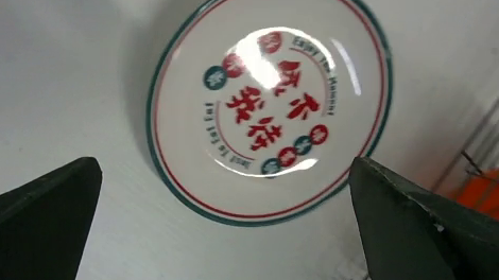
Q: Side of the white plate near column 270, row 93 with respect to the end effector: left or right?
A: Right
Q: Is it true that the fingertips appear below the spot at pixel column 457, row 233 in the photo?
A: No
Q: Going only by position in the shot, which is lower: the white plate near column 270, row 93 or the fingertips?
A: The fingertips
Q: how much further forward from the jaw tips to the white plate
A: 137 mm
